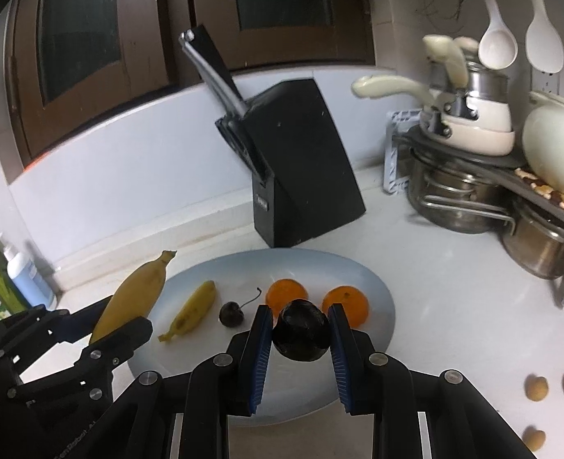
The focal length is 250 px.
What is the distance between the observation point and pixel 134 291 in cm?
14.6

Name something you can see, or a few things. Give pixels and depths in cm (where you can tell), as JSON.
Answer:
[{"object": "black knife block", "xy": [300, 160], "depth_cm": 31.3}, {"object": "small banana", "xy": [191, 312], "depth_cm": 26.4}, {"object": "plate", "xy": [378, 311], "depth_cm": 24.2}, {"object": "dark round fruit", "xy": [301, 334], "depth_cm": 10.1}, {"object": "stem", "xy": [259, 294]}]

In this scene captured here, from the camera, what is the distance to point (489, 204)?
0.953 feet

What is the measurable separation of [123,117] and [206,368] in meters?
0.383

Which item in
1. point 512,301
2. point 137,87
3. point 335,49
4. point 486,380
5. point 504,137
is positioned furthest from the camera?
point 335,49

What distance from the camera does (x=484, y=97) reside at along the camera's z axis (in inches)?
9.41

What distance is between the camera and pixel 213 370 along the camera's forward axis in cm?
6.8

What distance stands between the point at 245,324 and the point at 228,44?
1.442ft

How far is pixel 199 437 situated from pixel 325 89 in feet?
1.509

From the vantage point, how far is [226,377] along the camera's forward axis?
6.8 cm

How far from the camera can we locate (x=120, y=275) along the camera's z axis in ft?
1.273

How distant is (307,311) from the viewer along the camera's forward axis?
0.107m

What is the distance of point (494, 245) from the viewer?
305 millimetres

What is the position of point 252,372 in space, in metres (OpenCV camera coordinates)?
(-0.010, 0.045, 0.070)

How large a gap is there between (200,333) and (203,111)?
12.14 inches

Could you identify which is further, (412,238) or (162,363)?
(412,238)

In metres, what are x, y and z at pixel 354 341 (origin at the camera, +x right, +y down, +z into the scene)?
(0.026, 0.041, 0.084)

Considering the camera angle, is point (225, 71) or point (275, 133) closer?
point (225, 71)
